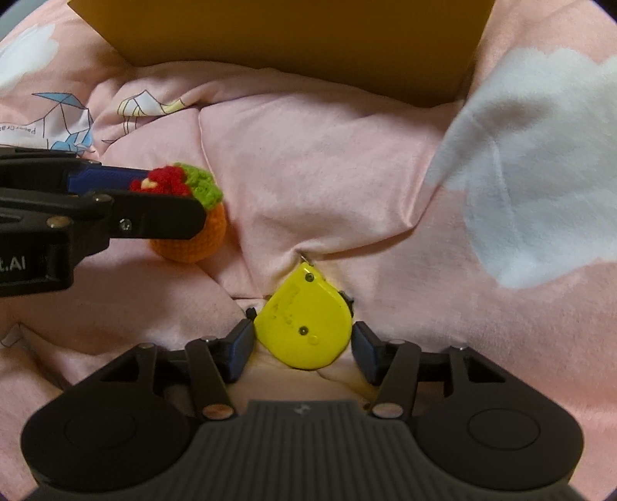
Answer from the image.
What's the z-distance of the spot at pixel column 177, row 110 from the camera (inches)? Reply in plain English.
In camera coordinates, the spot at pixel column 177, row 110 has a depth of 7.2 inches.
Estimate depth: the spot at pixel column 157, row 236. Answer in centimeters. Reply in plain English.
The spot at pixel column 157, row 236 lies at roughly 9.7 centimeters from the camera.
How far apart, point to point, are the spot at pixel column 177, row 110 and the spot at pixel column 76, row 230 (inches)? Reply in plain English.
The distance separating the spot at pixel column 177, row 110 and the spot at pixel column 76, row 230 is roughly 6.3 inches.
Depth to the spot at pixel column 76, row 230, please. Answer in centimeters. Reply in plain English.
The range from the camera to the spot at pixel column 76, row 230 is 6.5 centimeters.
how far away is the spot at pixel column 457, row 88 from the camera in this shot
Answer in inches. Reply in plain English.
Looking through the camera, the spot at pixel column 457, row 88 is about 4.9 inches away.
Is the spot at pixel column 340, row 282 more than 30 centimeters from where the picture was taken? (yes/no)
No.
